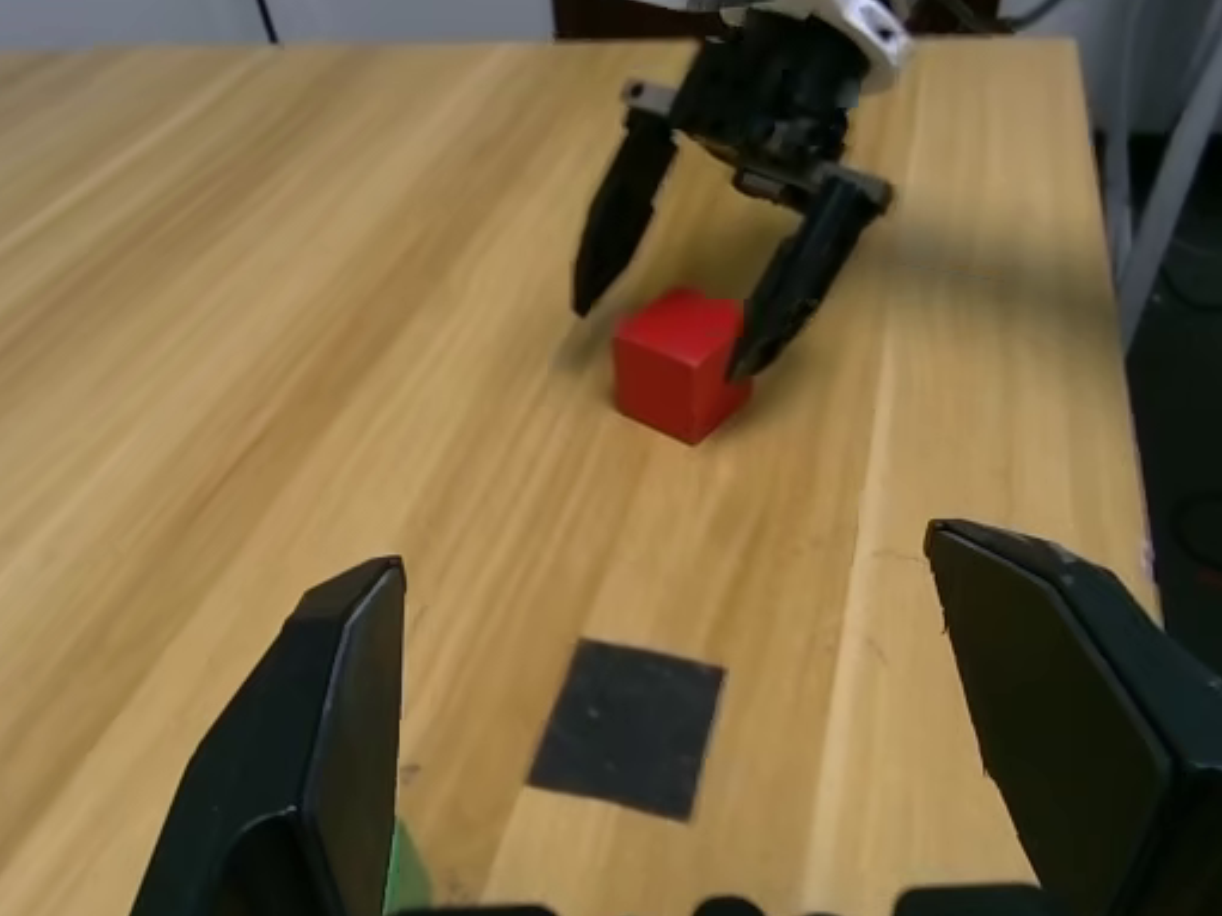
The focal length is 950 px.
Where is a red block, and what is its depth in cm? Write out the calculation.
Location: (673, 347)
Opposite edges: (669, 296), (692, 442)
Apparent span = sqrt((692 - 669)^2 + (442 - 296)^2) = 148 px
Real span ≈ 5.9 cm
Depth = focal length * real span / apparent span = 950 * 5.9 / 148 = 37.9 cm
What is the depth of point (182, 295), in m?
0.48
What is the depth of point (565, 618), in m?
0.32
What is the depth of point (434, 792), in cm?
27.4
